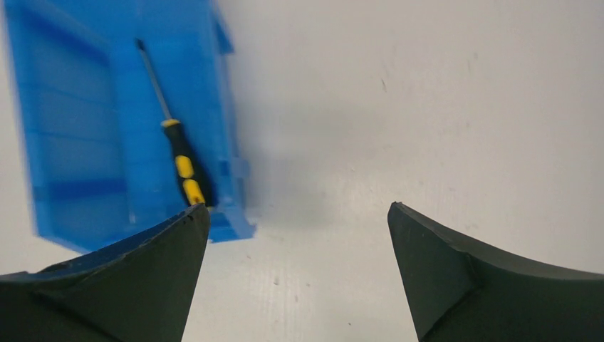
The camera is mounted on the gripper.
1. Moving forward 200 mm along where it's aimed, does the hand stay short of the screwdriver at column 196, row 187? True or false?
false
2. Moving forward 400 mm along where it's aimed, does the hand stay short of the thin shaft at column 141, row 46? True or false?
false
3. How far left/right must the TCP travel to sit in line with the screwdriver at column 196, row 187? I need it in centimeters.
left 10.8 cm
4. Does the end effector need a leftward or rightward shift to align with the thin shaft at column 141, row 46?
left
